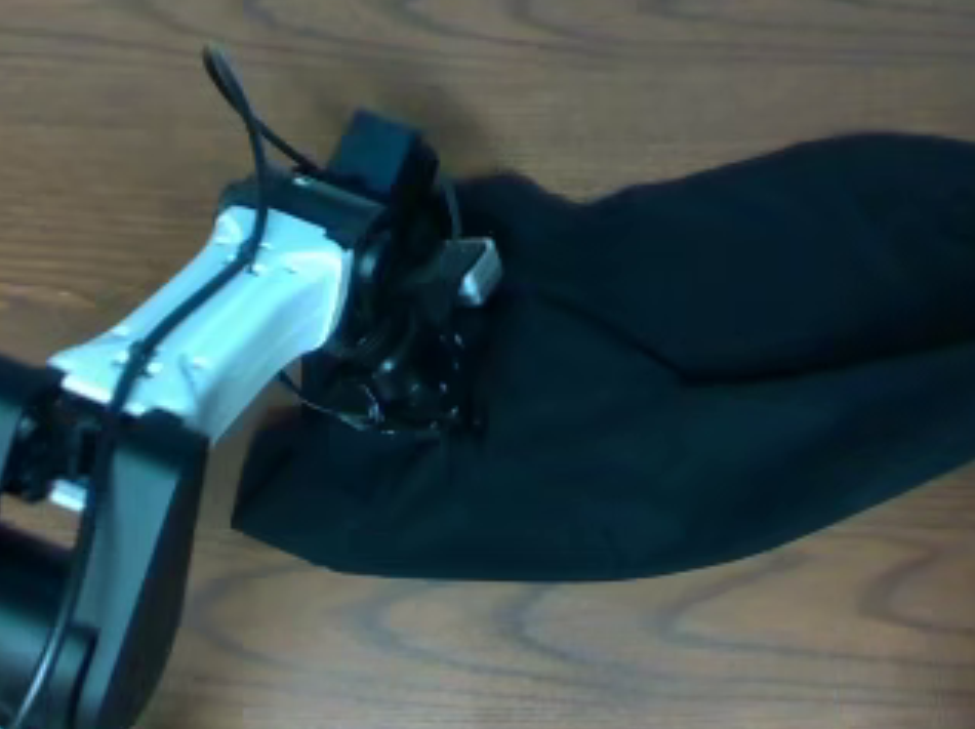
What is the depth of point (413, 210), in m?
0.772
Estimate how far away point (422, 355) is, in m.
0.797
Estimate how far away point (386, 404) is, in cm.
81.7
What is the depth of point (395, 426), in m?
0.831
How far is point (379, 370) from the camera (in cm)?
78.3
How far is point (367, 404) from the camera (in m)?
0.827
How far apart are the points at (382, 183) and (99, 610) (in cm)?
32.4
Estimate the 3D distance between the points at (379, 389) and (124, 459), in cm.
32.5
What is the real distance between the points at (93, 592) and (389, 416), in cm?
35.1
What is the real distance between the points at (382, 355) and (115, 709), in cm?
31.2
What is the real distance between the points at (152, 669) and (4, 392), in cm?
12.1
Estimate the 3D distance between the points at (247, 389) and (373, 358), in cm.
18.3
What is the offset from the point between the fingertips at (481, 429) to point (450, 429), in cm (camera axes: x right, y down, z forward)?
-2.0, -0.2, -6.7
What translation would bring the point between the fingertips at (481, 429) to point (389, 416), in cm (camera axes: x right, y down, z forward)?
-5.6, -0.9, -8.0
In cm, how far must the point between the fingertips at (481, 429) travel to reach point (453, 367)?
10.5
